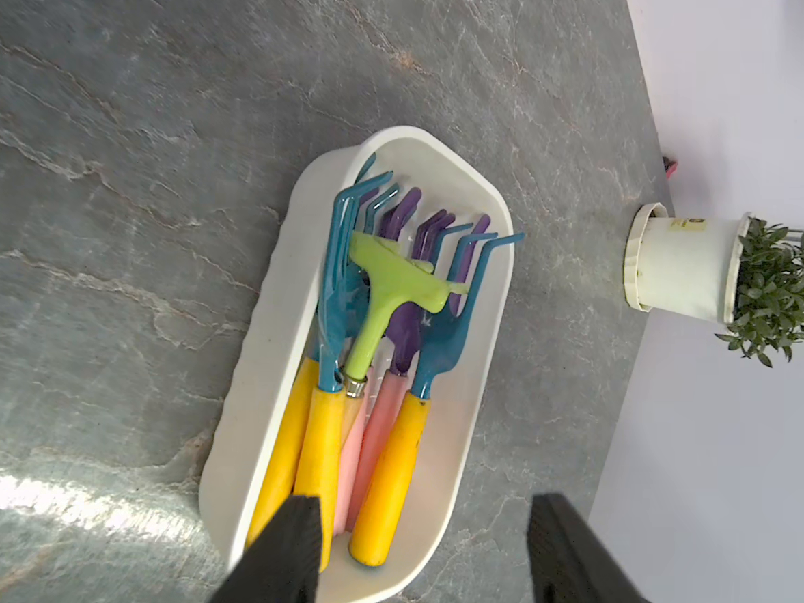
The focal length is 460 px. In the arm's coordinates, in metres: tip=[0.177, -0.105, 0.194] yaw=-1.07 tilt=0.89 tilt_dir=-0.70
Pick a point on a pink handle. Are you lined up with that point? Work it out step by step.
Pink handle: pixel (395, 382)
Where the gripper would land if it went straight down: (119, 325)
Offset right in the image: about 0.144 m
Offset up in the image: about -0.065 m
Image right, in the arm's axes = (cos(yaw), sin(yaw)) = (cos(-1.07), sin(-1.07)) = (0.480, -0.877)
Image up, in the arm's axes = (-sin(yaw), cos(yaw)) = (0.877, 0.480)
Move = offset right * image right + offset up * image up = 0.144 * (0.480, -0.877) + (-0.065) * (0.877, 0.480) = (0.012, -0.157) m
Target = tip + move = (0.177, -0.105) + (0.012, -0.157) = (0.189, -0.262) m
Distance to move = sqrt(0.012^2 + (-0.157)^2) = 0.157 m
Lined up (within 0.02 m)? 0.157 >= 0.02, so no
